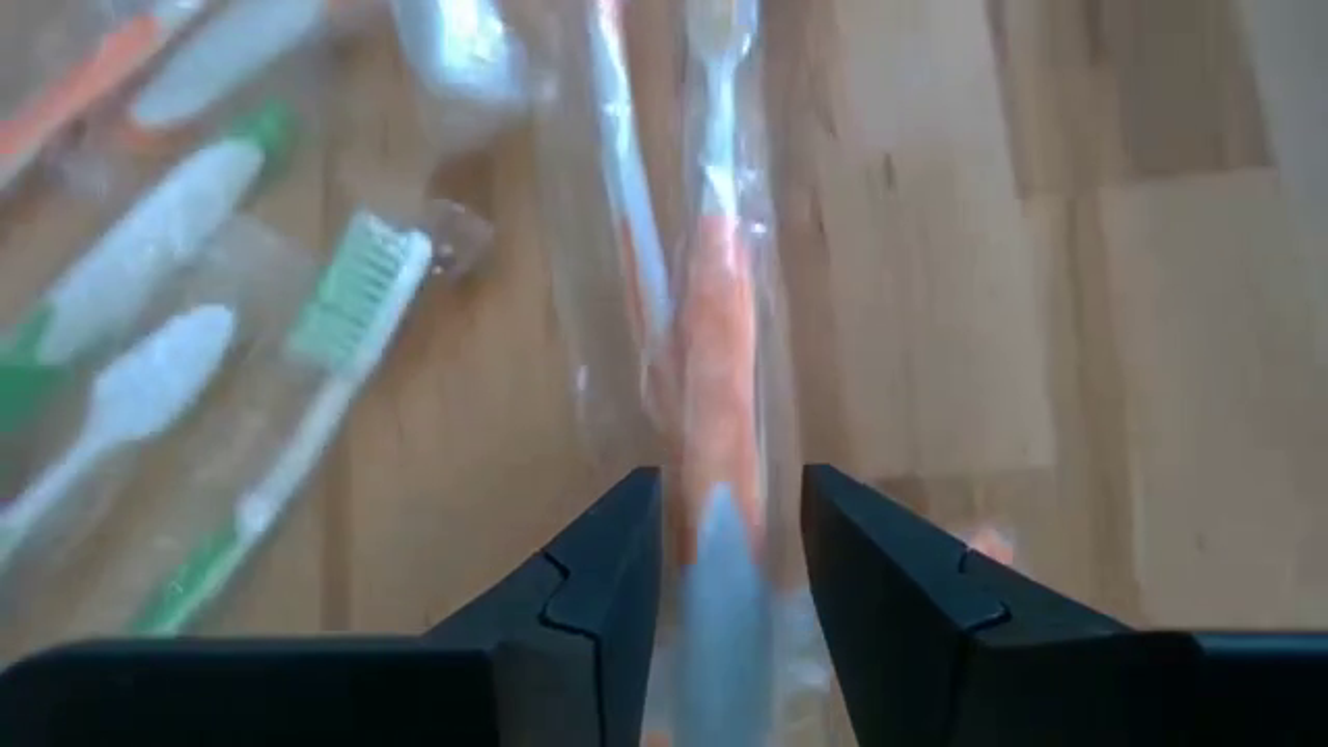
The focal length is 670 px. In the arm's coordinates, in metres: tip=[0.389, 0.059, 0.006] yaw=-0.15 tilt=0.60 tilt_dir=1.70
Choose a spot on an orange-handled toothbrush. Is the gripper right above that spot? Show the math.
Orange-handled toothbrush: pixel (714, 312)
Spot straight below the gripper: (744, 487)
Error right in the picture ~ -0.005 m
Error up in the picture ~ 0.031 m
Picture right, in the arm's axes = (cos(yaw), sin(yaw)) = (cos(-0.15), sin(-0.15)) = (0.989, -0.149)
Picture up, in the arm's axes = (-sin(yaw), cos(yaw)) = (0.149, 0.989)
Move = error right * picture right + error up * picture up = -0.005 * (0.989, -0.149) + 0.031 * (0.149, 0.989) = (0.000, 0.031) m
New position = tip + move = (0.389, 0.059) + (0.000, 0.031) = (0.389, 0.090) m
Distance to move = sqrt(0.000**2 + 0.031**2) = 0.031 m
Lined up (within 0.02 m)? 0.031 >= 0.02, so no
